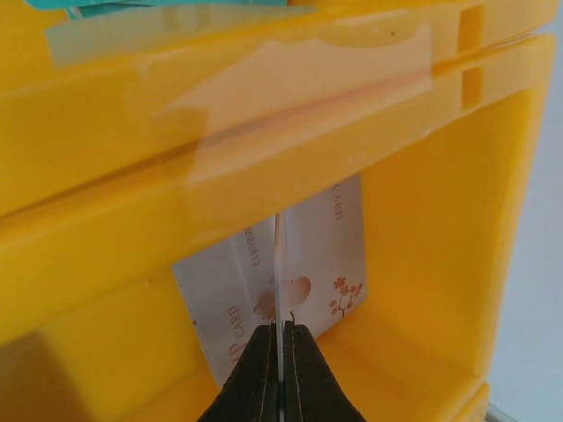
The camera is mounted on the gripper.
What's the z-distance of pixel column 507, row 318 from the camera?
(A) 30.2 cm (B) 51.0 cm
A

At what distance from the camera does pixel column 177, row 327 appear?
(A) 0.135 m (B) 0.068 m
A

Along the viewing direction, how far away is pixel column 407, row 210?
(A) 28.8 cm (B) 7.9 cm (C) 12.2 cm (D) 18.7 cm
C

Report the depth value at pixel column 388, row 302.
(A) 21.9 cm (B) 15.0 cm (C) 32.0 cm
B

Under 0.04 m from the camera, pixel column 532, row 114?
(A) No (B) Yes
A

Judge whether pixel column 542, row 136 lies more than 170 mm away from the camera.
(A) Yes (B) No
A

